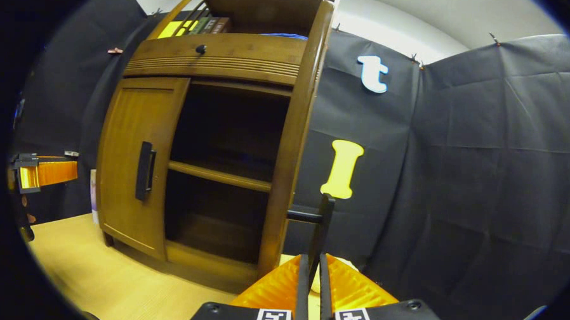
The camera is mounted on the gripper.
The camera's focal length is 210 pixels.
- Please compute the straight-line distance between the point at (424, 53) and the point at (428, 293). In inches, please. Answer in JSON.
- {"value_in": 68.3}
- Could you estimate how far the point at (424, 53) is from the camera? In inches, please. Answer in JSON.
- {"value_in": 41.6}
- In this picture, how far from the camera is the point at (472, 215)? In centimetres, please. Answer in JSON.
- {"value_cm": 48.7}
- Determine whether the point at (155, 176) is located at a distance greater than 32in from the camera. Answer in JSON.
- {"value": false}
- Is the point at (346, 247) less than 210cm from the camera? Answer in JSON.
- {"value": true}
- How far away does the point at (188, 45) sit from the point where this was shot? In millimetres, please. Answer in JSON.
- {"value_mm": 420}
